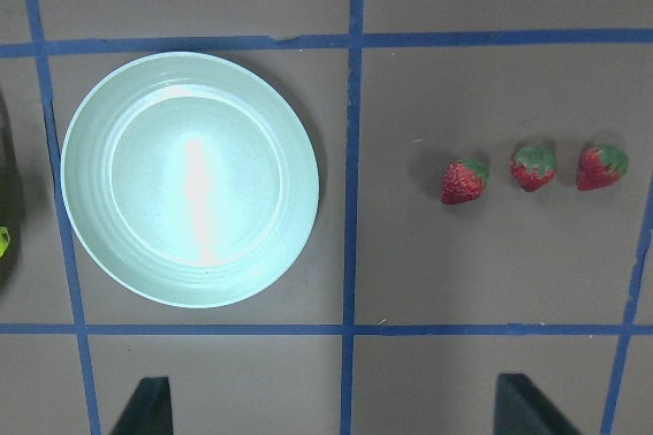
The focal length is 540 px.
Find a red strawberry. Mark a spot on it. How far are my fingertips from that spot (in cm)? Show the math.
Where the fingertips would meet: pixel (332, 385), depth ≈ 15.9 cm
Red strawberry: pixel (464, 178), depth ≈ 40.0 cm
Forward = object depth − fingertip depth = 40.0 − 15.9 = 24.1 cm
Right of the fingertips ≈ 11.5 cm
Down from the fingertips ≈ -9.5 cm
Distance = √(forward² + right² + down²) = √(24.1² + 11.5² + (-9.5)²) = 28.3 cm
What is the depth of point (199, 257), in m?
0.45
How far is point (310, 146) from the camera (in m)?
0.40
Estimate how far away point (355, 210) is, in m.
0.44
